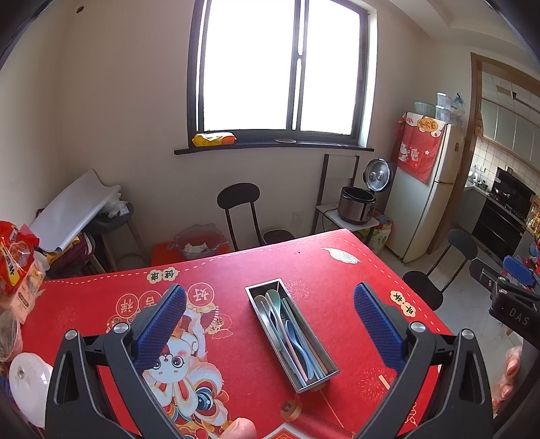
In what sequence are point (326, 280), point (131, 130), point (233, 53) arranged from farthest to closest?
point (233, 53), point (131, 130), point (326, 280)

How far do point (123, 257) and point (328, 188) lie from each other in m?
1.655

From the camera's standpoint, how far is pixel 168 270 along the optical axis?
22.65 inches

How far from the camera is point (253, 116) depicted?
126.4cm

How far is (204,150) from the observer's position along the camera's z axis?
1113 mm

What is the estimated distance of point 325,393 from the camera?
0.305m

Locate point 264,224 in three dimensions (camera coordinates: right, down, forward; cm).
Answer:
(-2.7, -0.7, 158.2)

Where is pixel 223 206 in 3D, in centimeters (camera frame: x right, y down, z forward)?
(-23.2, -9.5, 104.9)

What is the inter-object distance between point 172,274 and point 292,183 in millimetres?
1124

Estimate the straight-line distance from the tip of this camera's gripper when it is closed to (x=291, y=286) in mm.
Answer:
455

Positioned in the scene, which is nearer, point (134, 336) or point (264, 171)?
point (134, 336)

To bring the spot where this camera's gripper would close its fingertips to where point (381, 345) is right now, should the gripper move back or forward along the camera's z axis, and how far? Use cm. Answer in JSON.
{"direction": "back", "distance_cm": 5.7}

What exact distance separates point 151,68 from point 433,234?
2730mm

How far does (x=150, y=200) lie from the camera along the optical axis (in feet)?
3.721

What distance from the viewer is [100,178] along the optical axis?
93.2 centimetres

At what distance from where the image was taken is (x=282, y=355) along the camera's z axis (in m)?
0.370

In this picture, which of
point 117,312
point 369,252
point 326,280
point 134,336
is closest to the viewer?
point 134,336

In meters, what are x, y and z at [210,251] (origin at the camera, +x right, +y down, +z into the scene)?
(-0.359, 0.165, 1.257)

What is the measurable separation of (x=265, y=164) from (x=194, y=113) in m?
0.573

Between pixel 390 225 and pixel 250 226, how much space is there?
131.9 cm

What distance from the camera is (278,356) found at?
1.135ft

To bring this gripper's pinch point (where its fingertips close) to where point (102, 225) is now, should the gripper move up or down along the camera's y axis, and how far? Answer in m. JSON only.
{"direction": "up", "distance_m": 0.033}

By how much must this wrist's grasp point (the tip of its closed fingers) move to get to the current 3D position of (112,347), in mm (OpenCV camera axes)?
(-56, 9, -81)

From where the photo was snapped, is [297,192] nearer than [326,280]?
No

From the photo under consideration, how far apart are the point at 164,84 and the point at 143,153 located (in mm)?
415

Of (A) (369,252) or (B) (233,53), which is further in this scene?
(B) (233,53)

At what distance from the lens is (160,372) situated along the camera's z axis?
1.024ft
